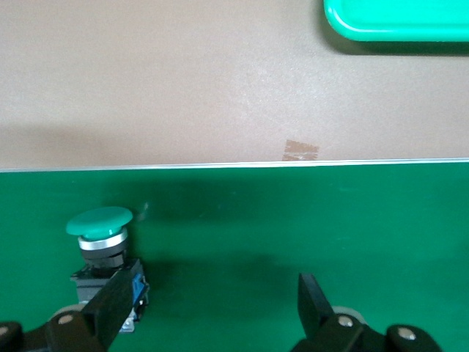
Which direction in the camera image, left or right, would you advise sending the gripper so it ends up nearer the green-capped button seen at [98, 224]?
left
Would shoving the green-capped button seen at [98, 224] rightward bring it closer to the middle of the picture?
yes
